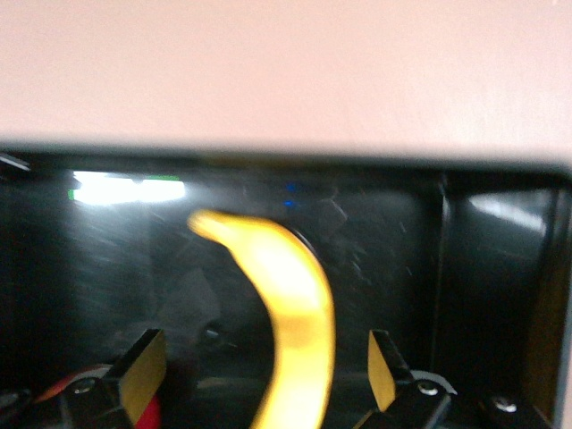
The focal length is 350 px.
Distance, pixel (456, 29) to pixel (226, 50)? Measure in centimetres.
My estimate is 14 centimetres.

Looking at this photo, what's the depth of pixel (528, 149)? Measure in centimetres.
Around 21 centimetres.

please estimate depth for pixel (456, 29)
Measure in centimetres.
Somewhere near 21 centimetres.

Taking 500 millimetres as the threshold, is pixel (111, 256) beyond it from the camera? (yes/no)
No.

